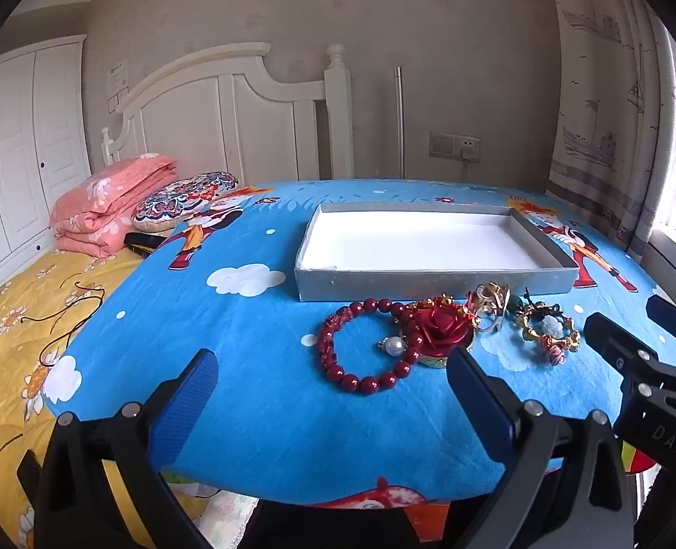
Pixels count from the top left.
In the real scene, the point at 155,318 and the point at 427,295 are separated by twenty-six centimetres, point to point.
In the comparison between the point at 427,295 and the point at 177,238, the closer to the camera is the point at 427,295.
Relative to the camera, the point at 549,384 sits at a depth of fourteen centimetres.
